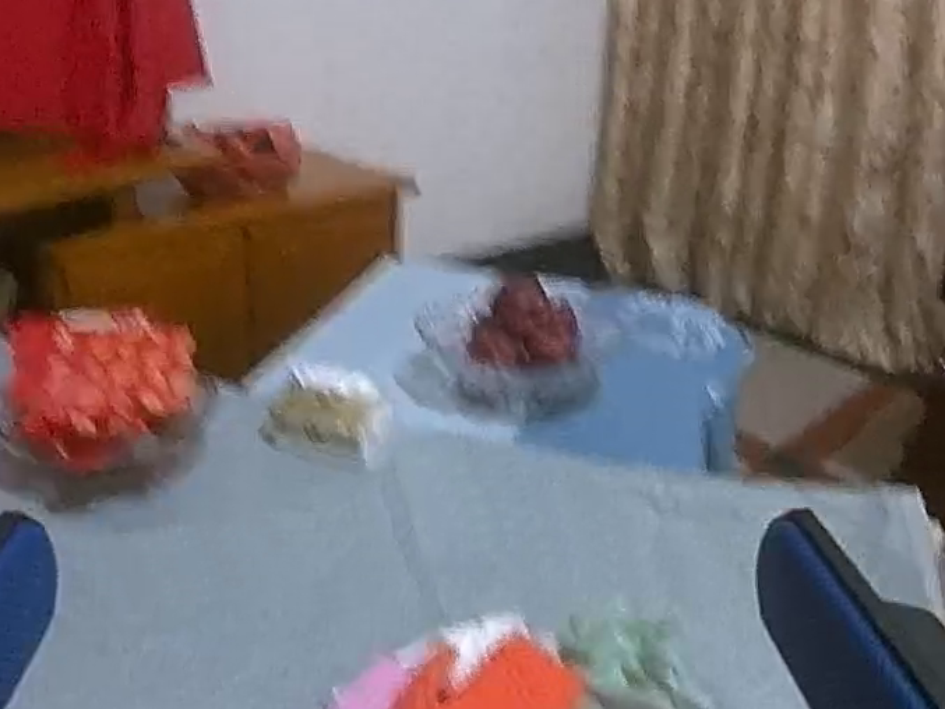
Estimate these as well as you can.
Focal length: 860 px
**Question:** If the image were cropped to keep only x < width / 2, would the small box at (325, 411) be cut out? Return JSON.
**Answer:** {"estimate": "no"}

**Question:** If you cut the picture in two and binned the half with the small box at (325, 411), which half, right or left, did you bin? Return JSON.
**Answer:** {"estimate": "left"}

